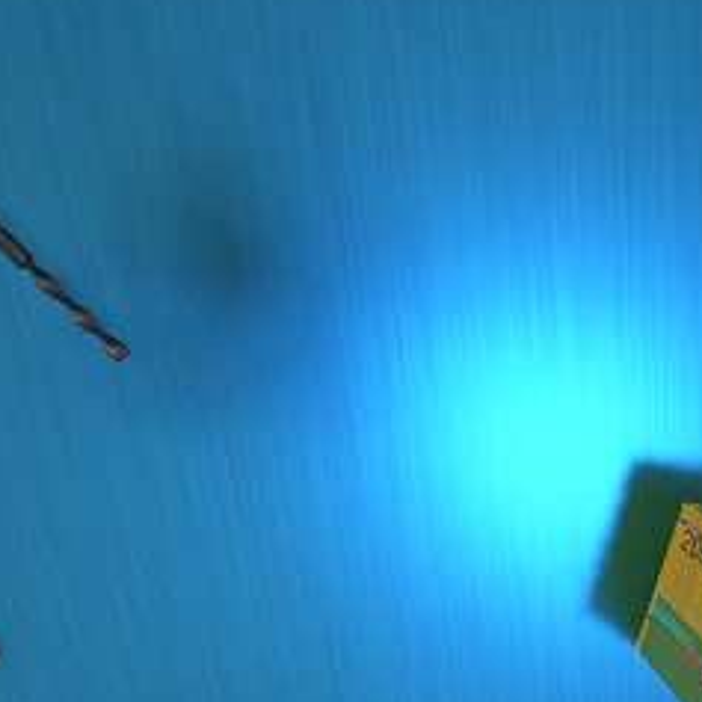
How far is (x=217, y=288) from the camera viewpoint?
0.701 feet

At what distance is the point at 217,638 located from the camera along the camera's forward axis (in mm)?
230

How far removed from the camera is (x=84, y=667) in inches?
8.95

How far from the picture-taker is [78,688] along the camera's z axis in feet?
0.749

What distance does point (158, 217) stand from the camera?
0.686 ft
